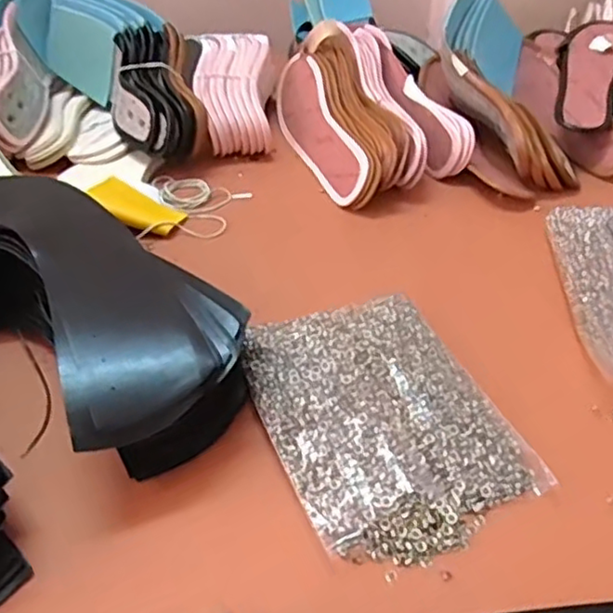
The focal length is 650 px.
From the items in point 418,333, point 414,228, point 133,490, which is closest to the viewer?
point 133,490

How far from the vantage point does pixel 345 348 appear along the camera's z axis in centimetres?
40.4

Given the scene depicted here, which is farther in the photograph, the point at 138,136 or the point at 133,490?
the point at 138,136

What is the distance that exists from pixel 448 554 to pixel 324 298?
0.22 metres

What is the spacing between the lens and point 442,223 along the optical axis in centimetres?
58.4

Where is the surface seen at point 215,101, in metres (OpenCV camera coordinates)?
(-0.091, -0.204, 0.644)

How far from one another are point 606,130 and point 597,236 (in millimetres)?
198

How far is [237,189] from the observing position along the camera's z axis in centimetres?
61.6

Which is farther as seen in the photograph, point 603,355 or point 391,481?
point 603,355

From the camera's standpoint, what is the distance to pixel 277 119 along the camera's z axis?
29.06 inches

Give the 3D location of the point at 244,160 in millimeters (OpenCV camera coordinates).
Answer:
(-64, -150, 664)

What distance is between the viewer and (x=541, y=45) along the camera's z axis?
0.73 meters

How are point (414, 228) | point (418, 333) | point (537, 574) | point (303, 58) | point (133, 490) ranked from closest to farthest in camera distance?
point (537, 574) → point (133, 490) → point (418, 333) → point (414, 228) → point (303, 58)

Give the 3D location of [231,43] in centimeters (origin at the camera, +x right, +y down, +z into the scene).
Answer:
(-8.3, -29.2, 71.5)

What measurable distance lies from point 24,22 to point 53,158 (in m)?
0.17

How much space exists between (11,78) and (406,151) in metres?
0.40

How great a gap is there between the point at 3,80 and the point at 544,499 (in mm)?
609

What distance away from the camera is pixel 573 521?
1.147 feet

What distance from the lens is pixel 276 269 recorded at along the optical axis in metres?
0.52

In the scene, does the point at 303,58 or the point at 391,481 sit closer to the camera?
the point at 391,481

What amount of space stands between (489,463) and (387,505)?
0.07 m

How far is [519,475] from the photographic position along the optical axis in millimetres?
371

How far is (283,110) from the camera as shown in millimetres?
719
